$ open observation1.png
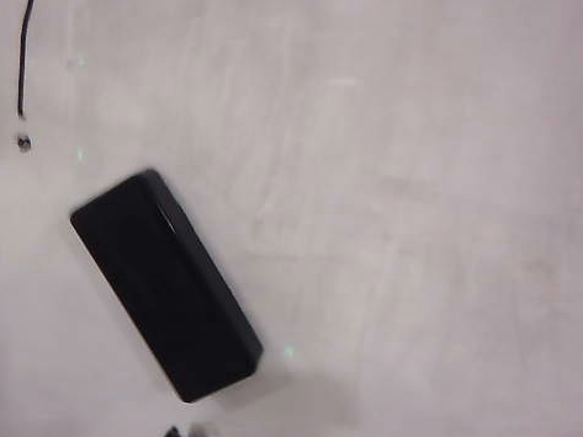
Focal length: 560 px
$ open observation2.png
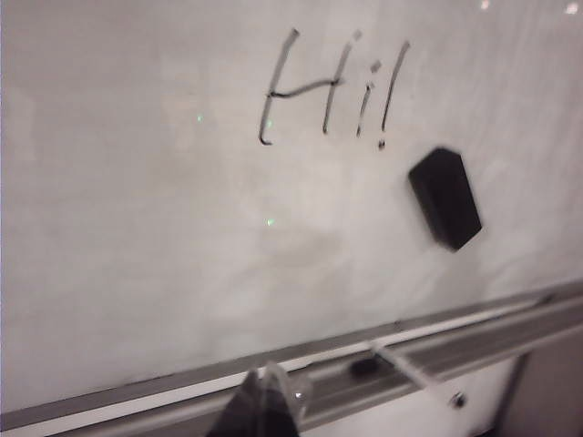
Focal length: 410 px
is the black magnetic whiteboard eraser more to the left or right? Right
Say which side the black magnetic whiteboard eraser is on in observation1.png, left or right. Left
